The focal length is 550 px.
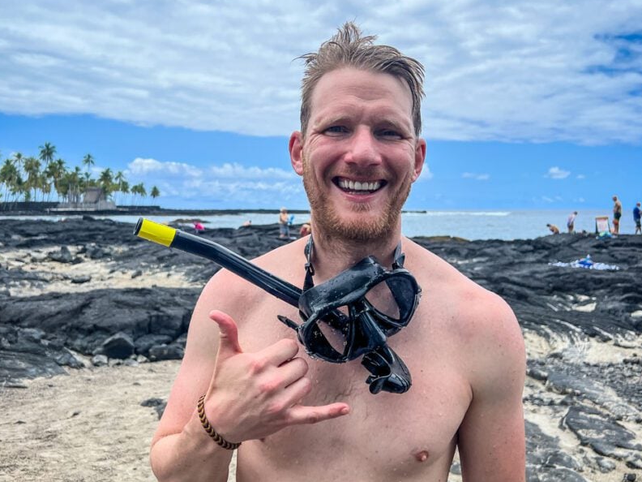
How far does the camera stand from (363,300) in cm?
162

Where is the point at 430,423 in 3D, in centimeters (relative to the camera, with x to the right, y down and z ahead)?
(38, 63, 189)

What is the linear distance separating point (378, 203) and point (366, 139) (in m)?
0.22

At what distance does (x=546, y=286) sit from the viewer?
43.5 ft

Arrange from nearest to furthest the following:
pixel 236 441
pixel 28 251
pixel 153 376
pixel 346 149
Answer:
pixel 236 441 < pixel 346 149 < pixel 153 376 < pixel 28 251

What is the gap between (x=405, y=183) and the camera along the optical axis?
1.91 metres

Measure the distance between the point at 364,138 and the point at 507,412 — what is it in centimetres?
110

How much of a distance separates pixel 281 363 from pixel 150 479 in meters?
3.67

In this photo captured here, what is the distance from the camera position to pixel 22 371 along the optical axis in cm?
705

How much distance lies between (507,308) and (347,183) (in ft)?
2.57

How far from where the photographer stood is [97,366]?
7.68 meters

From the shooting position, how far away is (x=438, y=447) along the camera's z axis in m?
1.90

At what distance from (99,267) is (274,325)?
17.6 metres

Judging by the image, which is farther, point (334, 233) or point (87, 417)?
point (87, 417)

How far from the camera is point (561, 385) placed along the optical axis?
667 centimetres

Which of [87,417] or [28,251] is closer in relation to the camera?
[87,417]

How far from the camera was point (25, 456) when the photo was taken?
4.82 m

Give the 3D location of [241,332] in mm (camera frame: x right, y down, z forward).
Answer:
(-302, 345, 2072)

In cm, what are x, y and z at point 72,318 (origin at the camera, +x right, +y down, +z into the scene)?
(-403, 125, 885)

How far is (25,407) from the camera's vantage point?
19.8 feet

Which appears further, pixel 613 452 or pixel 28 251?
pixel 28 251

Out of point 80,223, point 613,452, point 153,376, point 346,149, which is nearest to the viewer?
point 346,149

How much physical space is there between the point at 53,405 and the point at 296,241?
199 inches
